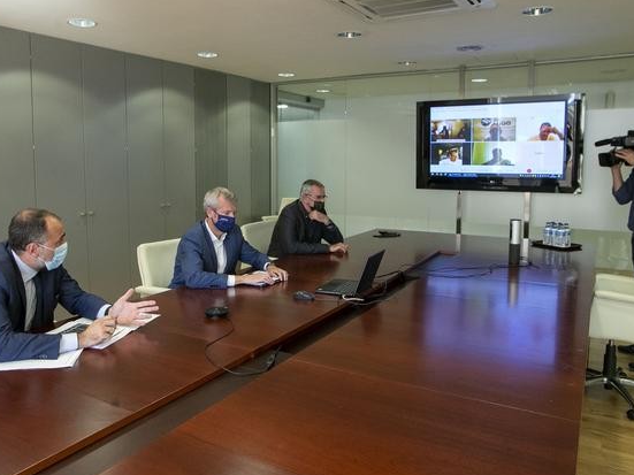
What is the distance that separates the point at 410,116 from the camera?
6636 mm

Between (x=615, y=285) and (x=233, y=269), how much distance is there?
8.11 feet

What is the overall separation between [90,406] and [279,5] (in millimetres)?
3054

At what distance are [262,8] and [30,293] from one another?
2547 millimetres

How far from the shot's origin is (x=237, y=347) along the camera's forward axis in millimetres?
1940

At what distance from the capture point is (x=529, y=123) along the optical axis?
487cm

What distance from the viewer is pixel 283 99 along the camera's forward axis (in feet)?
25.2

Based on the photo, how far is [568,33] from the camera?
4.70 metres

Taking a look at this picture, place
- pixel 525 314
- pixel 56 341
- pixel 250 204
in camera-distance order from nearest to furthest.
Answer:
pixel 56 341 < pixel 525 314 < pixel 250 204

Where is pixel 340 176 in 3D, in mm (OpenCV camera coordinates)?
(293, -784, 7209)

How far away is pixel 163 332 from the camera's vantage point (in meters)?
2.09

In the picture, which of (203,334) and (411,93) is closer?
(203,334)

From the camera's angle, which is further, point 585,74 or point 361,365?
point 585,74

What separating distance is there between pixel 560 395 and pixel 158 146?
5182mm

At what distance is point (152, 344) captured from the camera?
195 cm

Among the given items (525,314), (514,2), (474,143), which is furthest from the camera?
(474,143)

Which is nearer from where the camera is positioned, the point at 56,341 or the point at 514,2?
the point at 56,341

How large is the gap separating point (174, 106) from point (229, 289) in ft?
12.7

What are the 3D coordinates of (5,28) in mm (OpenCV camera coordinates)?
(-2535, -1702, 4472)

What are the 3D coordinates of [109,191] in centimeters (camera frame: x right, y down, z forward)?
(-205, -46, 547)

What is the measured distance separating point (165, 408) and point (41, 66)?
13.9 ft

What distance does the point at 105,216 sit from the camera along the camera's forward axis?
17.9 feet

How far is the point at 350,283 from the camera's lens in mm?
2918
